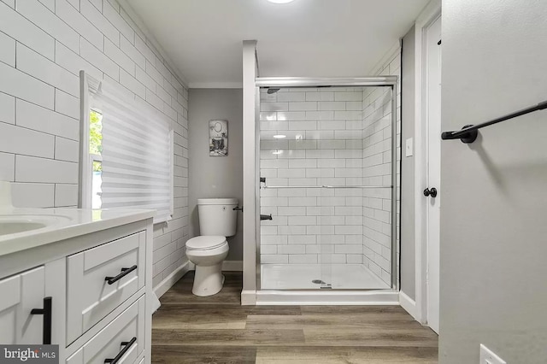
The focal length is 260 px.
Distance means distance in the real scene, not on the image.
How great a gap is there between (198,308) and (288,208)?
1168 mm

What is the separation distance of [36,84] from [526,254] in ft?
6.18

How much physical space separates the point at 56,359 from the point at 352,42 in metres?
2.58

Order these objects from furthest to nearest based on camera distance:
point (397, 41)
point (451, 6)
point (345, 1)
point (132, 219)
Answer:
point (397, 41)
point (345, 1)
point (451, 6)
point (132, 219)

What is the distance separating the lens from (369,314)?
2029 millimetres

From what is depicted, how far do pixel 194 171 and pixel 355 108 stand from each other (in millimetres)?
1986

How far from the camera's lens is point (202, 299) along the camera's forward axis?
2.33m

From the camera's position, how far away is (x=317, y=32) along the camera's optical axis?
211cm

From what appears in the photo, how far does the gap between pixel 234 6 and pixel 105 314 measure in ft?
6.29

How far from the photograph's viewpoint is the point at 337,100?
8.10 feet

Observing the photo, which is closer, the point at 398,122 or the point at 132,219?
the point at 132,219

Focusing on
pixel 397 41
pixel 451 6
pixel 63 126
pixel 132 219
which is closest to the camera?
pixel 132 219

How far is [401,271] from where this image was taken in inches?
87.0

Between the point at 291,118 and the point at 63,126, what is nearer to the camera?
the point at 63,126

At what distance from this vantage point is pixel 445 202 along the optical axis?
103 centimetres

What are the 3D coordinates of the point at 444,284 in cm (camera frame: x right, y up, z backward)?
(67, -40, -103)

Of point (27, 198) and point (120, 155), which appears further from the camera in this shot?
point (120, 155)

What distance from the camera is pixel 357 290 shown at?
227cm

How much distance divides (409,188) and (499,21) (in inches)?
57.4

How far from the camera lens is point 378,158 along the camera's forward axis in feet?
8.08

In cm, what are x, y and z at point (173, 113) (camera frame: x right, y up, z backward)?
(-106, 74, -281)

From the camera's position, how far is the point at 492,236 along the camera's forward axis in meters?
0.81

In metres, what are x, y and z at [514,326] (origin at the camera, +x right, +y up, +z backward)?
(0.67, -0.41, -0.73)
